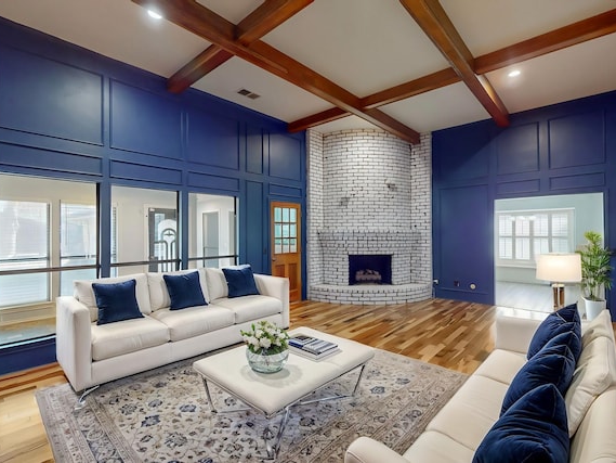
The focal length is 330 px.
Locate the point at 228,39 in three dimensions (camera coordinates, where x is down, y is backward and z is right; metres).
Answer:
(-1.81, -3.11, -0.75)

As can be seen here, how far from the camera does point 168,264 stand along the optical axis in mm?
4575

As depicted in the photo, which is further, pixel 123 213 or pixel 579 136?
pixel 123 213

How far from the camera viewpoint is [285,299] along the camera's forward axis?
4253 mm

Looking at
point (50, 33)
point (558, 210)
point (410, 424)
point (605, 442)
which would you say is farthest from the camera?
point (558, 210)

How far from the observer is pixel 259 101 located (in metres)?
4.93

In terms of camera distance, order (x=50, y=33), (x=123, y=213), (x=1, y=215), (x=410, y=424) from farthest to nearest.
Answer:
(x=123, y=213)
(x=1, y=215)
(x=50, y=33)
(x=410, y=424)

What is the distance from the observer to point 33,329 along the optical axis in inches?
168

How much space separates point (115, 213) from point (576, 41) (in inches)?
270

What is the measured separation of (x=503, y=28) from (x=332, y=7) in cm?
170

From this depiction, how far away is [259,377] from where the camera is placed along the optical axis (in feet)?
6.92

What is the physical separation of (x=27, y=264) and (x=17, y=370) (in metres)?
1.88

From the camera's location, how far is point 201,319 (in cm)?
334

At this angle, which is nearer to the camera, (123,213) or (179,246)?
(179,246)

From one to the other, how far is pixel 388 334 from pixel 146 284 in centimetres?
289

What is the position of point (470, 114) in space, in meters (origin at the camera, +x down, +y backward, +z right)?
(-1.96, -5.43, 2.72)

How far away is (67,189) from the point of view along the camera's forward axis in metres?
5.03

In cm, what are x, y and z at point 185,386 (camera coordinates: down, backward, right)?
(130, -278, -103)

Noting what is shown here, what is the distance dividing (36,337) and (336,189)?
489 centimetres

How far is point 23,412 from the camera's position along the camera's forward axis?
7.99ft

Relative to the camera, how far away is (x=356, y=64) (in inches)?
151

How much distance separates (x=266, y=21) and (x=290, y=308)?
412 centimetres
